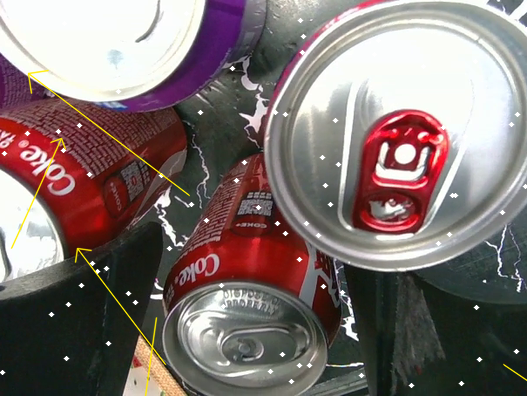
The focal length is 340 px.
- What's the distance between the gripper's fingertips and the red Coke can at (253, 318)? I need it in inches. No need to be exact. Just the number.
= 2
